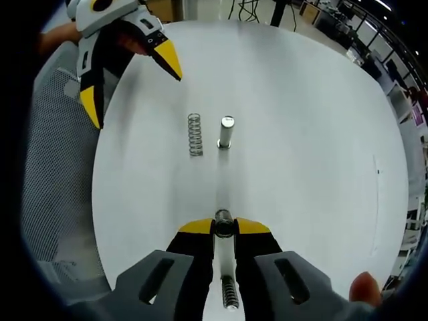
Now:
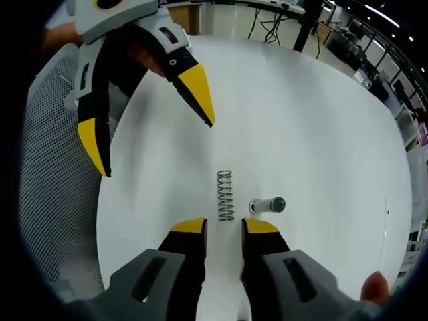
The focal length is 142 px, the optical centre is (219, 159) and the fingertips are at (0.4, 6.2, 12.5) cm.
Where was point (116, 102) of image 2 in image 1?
[109, 84]
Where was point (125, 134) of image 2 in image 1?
[116, 107]
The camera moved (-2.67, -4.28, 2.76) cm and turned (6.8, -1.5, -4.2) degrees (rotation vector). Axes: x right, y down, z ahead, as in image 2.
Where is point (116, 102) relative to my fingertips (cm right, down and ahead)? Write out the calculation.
Same point in image 1: (109, 84)
Lens distortion: too large to triangulate
Depth by eye ≈ 17.7 cm
Right of the camera ≈ -17.0 cm
Down from the camera ≈ -9.4 cm
From the fingertips = (right, down, depth) − fingertips = (-17.0, -9.4, 17.7) − (0.4, 6.2, 12.5) = (-17.4, -15.6, 5.2) cm
If I closed now, would that point be between the fingertips? no
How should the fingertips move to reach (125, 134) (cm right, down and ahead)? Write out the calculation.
Same point in image 1: (116, 107)
Lens distortion: too large to triangulate
Depth by eye ≈ 16.9 cm
Right of the camera ≈ -13.4 cm
Down from the camera ≈ -3.6 cm
From the fingertips = (right, down, depth) − fingertips = (-13.4, -3.6, 16.9) − (0.4, 6.2, 12.5) = (-13.8, -9.8, 4.4) cm
If I closed now, would that point be between the fingertips? no
